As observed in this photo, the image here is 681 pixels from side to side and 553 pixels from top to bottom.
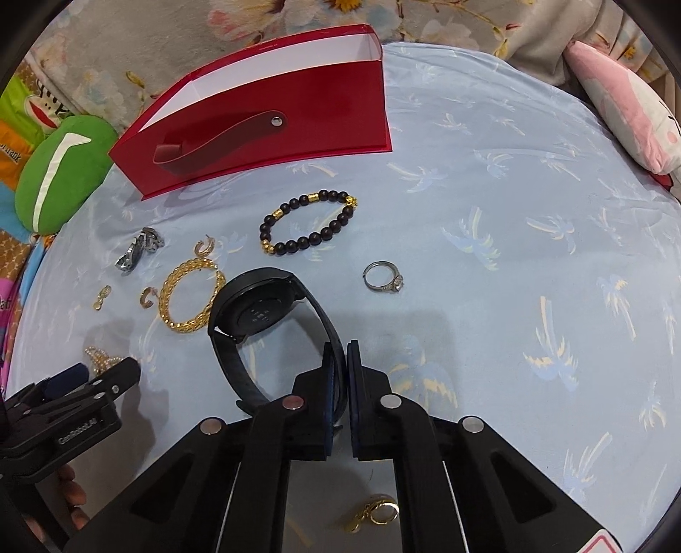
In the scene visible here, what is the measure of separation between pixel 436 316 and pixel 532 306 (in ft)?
0.209

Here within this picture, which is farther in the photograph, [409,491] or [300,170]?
[300,170]

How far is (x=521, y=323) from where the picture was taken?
12.5cm

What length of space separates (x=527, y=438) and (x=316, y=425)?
112mm

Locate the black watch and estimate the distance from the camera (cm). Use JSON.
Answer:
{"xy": [264, 315], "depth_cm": 13.5}

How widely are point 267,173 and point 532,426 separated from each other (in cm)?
28.3

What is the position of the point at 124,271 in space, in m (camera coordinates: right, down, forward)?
(-0.222, -0.015, 0.201)

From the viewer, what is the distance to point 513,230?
0.158 metres

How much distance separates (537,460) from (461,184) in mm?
201

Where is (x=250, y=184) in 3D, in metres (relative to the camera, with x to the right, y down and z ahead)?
(-0.087, -0.096, 0.227)

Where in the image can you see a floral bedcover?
(127,55)

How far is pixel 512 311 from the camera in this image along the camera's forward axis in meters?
0.130

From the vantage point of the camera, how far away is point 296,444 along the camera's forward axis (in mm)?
61

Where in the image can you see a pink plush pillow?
[630, 106]

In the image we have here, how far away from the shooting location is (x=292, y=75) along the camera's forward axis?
15.5 centimetres

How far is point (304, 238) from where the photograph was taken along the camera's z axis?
0.171 m

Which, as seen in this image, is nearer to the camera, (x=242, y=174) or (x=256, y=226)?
(x=256, y=226)

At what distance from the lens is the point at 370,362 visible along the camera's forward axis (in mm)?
130

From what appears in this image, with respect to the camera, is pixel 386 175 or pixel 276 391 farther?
pixel 386 175

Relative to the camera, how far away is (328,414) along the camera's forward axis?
0.237 ft
